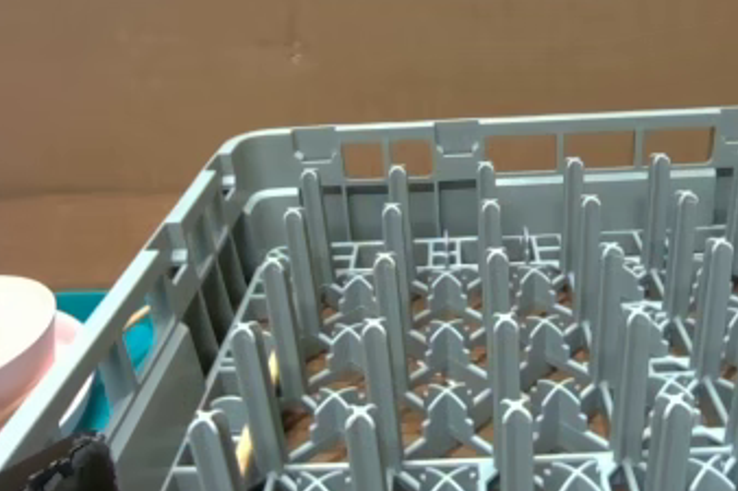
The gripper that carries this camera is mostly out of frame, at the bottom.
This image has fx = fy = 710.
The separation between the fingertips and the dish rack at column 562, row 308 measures thirty-four centimetres.
